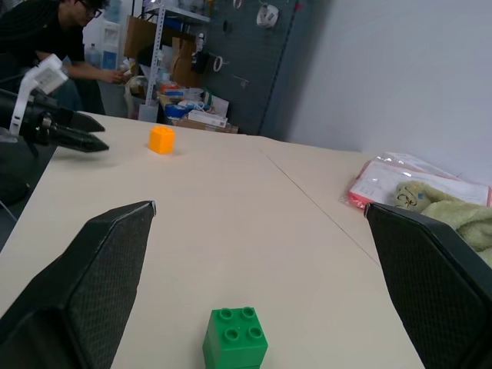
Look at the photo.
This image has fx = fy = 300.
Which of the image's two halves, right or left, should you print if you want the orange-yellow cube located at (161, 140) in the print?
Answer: left
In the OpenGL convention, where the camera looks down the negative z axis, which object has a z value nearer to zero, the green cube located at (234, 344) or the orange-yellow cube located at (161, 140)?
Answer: the green cube
